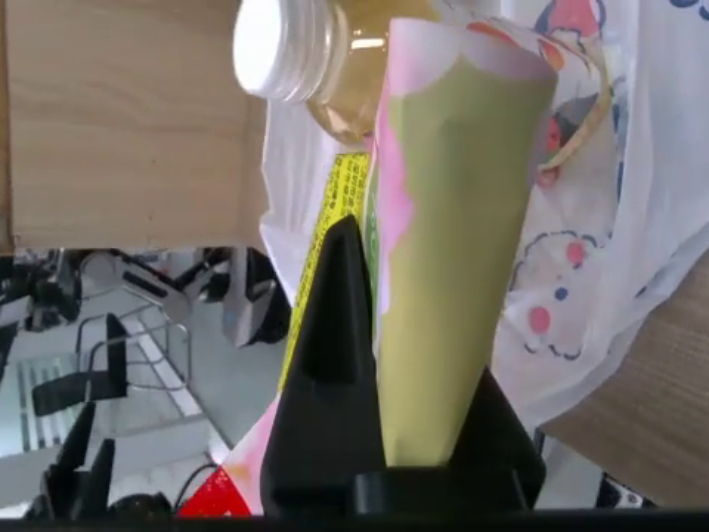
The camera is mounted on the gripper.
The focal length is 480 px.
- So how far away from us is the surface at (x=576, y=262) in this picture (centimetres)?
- About 25.5 centimetres.
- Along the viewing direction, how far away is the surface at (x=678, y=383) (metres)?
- Estimated at 0.230 metres.
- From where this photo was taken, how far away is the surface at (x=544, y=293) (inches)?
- 10.0 inches, roughly.
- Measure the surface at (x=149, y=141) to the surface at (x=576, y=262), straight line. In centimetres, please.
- Close to 44.6 centimetres.
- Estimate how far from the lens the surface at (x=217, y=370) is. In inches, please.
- Looks like 107.5 inches.
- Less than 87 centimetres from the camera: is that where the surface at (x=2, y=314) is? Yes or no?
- No
